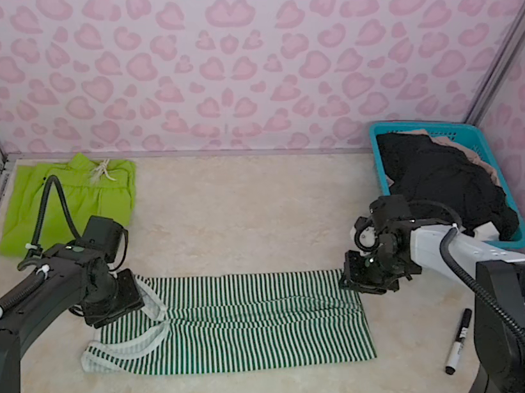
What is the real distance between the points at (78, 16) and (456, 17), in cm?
77.7
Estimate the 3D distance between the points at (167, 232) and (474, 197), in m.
0.656
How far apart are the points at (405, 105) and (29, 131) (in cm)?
93.4
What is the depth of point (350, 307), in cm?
93.1
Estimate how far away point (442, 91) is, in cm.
113.1
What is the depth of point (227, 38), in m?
1.028
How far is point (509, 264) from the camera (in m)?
0.546
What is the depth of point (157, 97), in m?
1.138
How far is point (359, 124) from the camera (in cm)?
120.9
